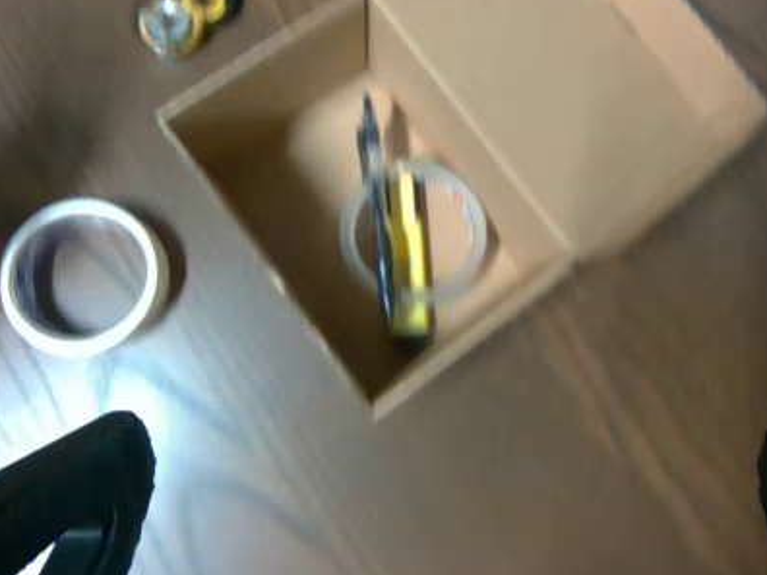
the tape roll at <78, 211> breadth (cm) ... 9
